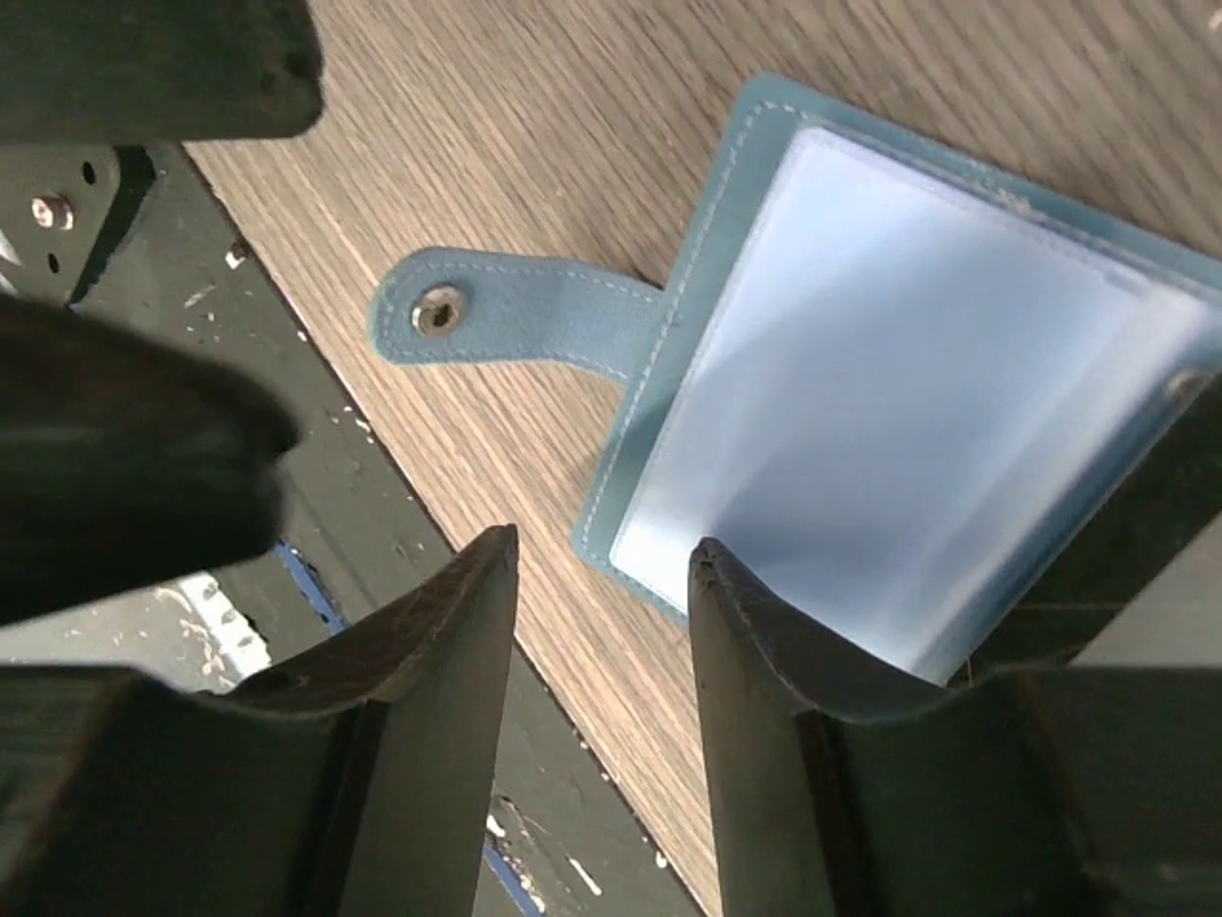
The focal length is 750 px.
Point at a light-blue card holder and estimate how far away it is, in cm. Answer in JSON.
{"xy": [905, 358], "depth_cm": 11.5}
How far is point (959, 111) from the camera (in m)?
0.109
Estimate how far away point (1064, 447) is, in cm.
10.8
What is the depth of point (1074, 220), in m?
0.102
